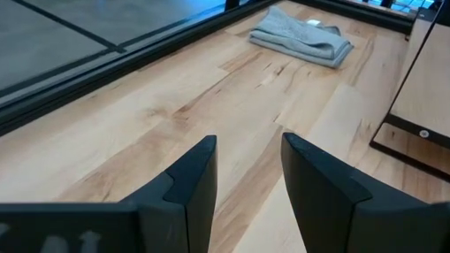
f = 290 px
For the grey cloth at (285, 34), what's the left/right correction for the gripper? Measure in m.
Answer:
right by 0.096 m
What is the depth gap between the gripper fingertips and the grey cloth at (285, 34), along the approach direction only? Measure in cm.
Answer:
approx. 40.1 cm
